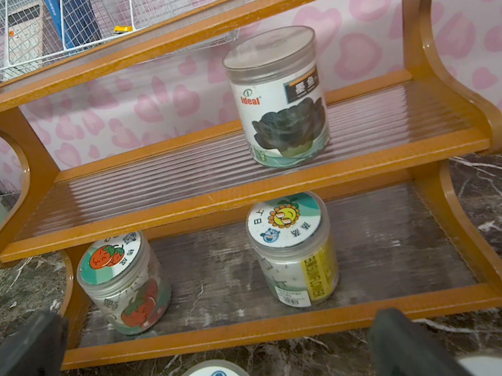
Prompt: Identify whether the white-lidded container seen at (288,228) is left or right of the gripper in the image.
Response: right

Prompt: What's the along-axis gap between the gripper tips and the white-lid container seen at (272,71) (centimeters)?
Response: about 19.8 cm

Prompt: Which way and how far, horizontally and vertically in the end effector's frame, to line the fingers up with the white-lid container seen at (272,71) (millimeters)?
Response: 46 mm right, then 22 mm up

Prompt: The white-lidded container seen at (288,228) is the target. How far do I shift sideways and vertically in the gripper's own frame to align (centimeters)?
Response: 7.3 cm right, then 12.3 cm down

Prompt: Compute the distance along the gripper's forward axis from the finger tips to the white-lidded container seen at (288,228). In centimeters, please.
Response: about 19.1 cm

